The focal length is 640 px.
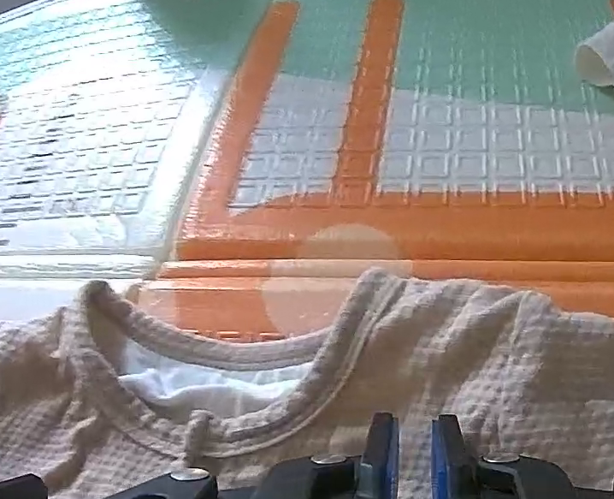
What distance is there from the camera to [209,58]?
0.38 meters

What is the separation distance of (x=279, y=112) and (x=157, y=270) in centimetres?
10.7

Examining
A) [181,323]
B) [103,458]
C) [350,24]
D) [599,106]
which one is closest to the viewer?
[103,458]

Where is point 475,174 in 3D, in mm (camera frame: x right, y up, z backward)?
(74, 34, -276)

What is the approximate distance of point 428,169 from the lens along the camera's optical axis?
28.4 cm

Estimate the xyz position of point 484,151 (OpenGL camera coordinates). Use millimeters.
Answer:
(80, 45, -283)

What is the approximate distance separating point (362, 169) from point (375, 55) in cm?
8.8

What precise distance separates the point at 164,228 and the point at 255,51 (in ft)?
0.44

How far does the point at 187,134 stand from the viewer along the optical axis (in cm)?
34.0

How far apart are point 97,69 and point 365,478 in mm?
390

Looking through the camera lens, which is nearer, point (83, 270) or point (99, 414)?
point (99, 414)

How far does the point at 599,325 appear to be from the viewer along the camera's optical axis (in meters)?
0.16

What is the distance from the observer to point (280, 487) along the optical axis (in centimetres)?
8.7

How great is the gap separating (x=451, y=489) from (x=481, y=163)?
20.9 cm

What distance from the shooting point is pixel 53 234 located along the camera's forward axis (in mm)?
325

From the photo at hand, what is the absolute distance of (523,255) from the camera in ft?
0.79

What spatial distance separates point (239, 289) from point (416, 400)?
0.10 metres

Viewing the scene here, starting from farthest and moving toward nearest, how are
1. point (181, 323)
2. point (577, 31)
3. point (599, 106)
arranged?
point (577, 31), point (599, 106), point (181, 323)

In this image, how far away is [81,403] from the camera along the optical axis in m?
0.22

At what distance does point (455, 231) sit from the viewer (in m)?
0.26

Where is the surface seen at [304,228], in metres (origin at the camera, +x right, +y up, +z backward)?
(-0.001, 0.009, -0.277)

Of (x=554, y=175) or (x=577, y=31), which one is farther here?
(x=577, y=31)

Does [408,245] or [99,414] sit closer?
[99,414]
